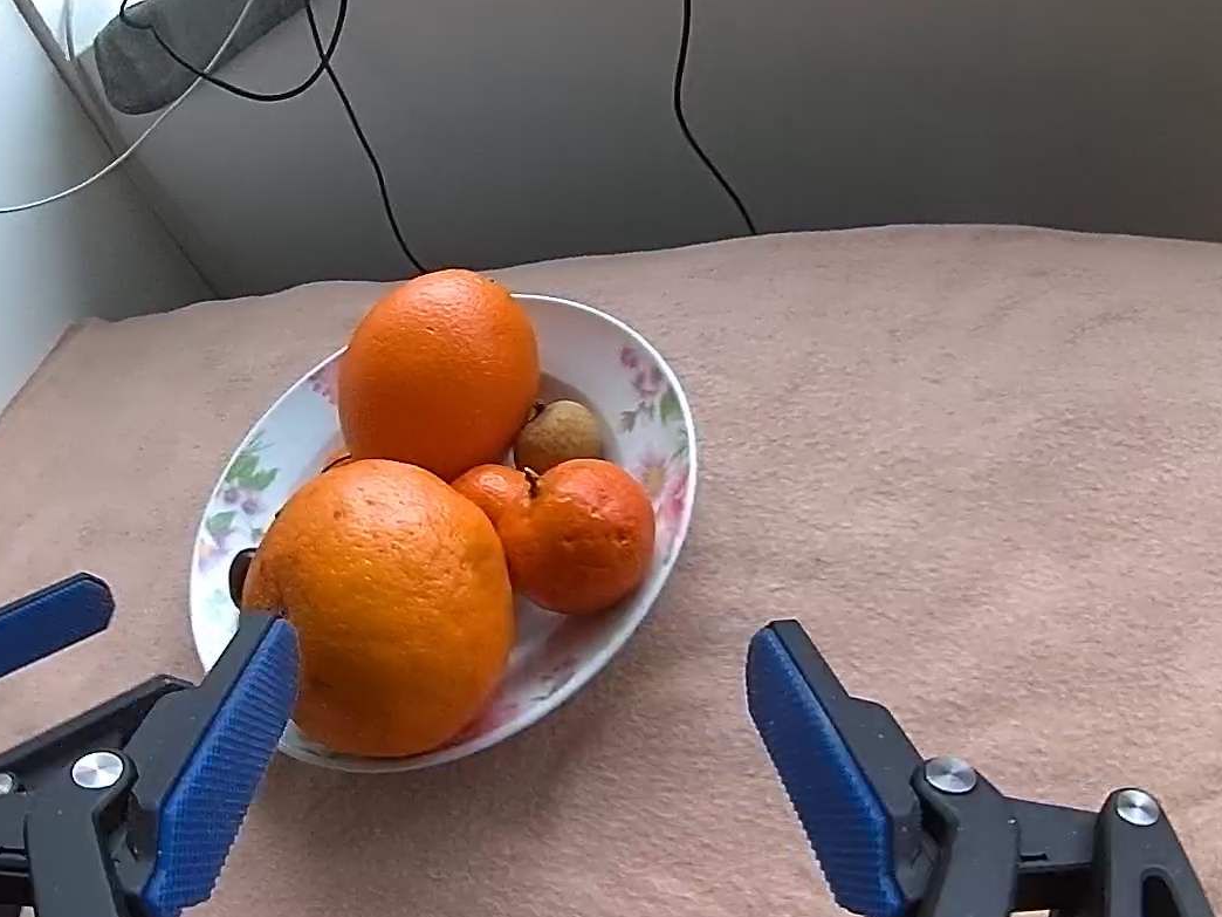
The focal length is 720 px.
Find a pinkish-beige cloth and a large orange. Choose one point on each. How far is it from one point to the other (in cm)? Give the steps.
Pinkish-beige cloth: at (1099, 508), depth ≈ 16.4 cm
Large orange: at (391, 583), depth ≈ 14.5 cm
Gap in the image plane ≈ 20.2 cm
Depth gap = 16.4 − 14.5 = 1.9 cm
Total distance = √(gap in the image plane² + depth gap²) = √(20.2² + 1.9²) = 20.3 cm
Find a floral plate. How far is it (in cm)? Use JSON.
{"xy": [592, 361], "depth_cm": 24.4}
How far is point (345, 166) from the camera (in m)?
0.48
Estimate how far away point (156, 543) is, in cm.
30.5
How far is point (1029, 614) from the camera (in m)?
0.16
